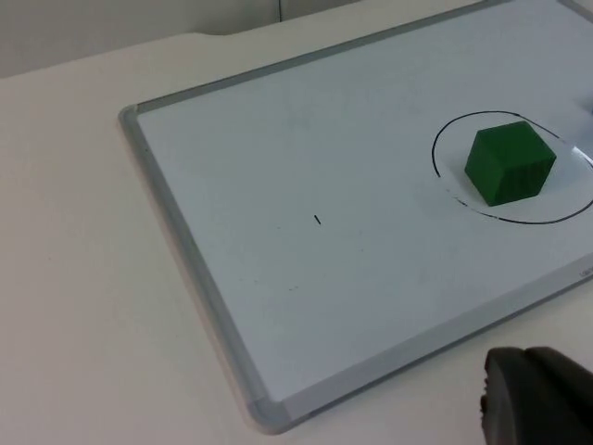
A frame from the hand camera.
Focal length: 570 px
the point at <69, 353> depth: 42.9 centimetres.
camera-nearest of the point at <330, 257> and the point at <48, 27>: The point at <330, 257>.
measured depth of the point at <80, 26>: 66.8 centimetres.
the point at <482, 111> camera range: 60.1 centimetres.
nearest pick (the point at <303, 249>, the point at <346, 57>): The point at <303, 249>.
